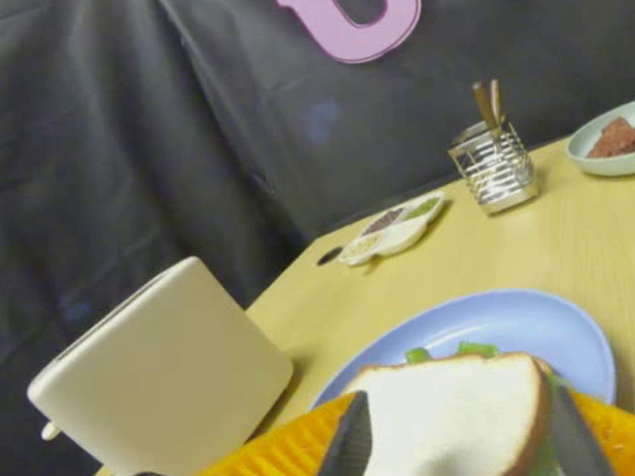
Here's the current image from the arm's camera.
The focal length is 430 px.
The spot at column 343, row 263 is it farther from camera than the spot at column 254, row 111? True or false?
False
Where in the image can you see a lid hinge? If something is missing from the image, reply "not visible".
not visible
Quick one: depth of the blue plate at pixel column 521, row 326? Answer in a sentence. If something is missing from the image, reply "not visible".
I'd say 0.266 metres.
